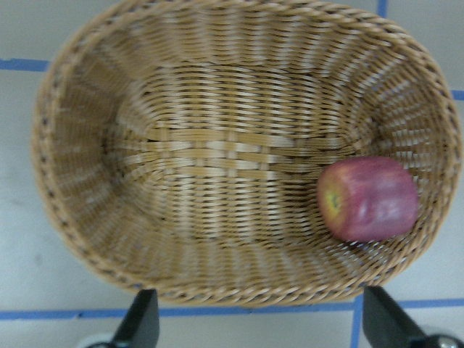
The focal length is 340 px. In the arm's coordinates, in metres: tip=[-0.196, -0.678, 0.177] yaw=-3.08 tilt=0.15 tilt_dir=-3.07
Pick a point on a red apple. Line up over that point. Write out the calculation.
Red apple: pixel (367, 199)
Spot straight below the gripper: (220, 217)
Error right in the image ≈ 0.117 m
Error up in the image ≈ 0.024 m
Image right, in the arm's axes = (cos(yaw), sin(yaw)) = (cos(-3.08), sin(-3.08)) = (-0.998, -0.062)
Image up, in the arm's axes = (-sin(yaw), cos(yaw)) = (0.062, -0.998)
Move = error right × image right + error up × image up = 0.117 × (-0.998, -0.062) + 0.024 × (0.062, -0.998) = (-0.115, -0.031) m
Target = tip + move = (-0.196, -0.678) + (-0.115, -0.031) = (-0.311, -0.709) m
Length of the move = √((-0.115)² + (-0.031)²) = 0.119 m
Lined up before the move (within 0.02 m)? 0.119 ≥ 0.02, so no
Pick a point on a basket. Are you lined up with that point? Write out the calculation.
Basket: pixel (192, 119)
Spot straight below the gripper: (220, 217)
Error right in the image ≈ -0.026 m
Error up in the image ≈ 0.096 m
Image right, in the arm's axes = (cos(yaw), sin(yaw)) = (cos(-3.08), sin(-3.08)) = (-0.998, -0.062)
Image up, in the arm's axes = (-sin(yaw), cos(yaw)) = (0.062, -0.998)
Move = error right × image right + error up × image up = -0.026 × (-0.998, -0.062) + 0.096 × (0.062, -0.998) = (0.032, -0.094) m
Target = tip + move = (-0.196, -0.678) + (0.032, -0.094) = (-0.164, -0.772) m
Length of the move = √(0.032² + (-0.094)²) = 0.099 m
Lined up (within 0.02 m)? 0.099 ≥ 0.02, so no
